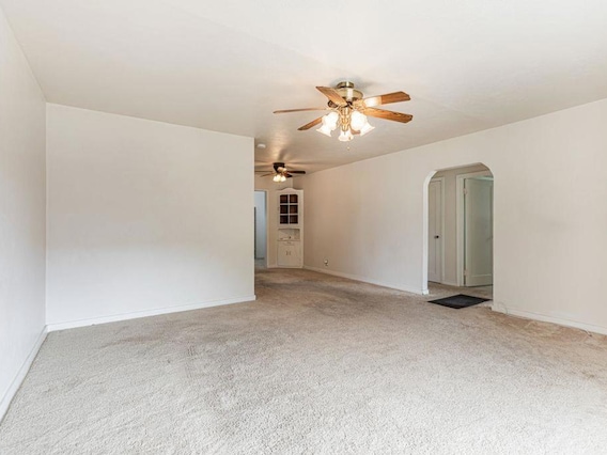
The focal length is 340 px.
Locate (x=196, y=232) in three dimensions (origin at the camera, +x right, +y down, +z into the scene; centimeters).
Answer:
(-136, 6, 435)

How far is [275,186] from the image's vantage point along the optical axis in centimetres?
841

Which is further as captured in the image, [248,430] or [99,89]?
[99,89]

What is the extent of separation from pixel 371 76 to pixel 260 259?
306 inches

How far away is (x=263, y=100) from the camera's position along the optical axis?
3.29m

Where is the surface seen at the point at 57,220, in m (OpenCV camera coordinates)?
(-2.51, -0.07, 3.54)

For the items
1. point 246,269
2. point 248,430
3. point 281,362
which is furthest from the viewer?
point 246,269

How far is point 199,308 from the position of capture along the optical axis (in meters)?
4.34

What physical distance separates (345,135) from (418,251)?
2.78 m

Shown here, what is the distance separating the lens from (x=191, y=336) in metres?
3.26

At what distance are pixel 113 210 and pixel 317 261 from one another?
15.1 feet

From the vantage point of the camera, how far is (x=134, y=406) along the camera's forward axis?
204 cm

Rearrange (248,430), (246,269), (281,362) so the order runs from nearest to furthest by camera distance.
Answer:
1. (248,430)
2. (281,362)
3. (246,269)

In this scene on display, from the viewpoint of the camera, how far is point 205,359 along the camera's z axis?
273 centimetres

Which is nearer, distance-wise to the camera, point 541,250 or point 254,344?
point 254,344

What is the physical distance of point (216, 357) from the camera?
277 centimetres

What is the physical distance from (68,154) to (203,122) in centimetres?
142

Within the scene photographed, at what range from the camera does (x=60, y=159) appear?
356 centimetres

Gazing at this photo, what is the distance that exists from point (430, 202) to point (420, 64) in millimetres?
4262

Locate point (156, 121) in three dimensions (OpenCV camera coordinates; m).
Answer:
(-1.72, -1.25, 4.03)

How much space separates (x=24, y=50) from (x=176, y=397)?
257 centimetres

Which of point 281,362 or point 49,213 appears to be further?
point 49,213

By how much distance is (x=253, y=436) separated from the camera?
5.67ft
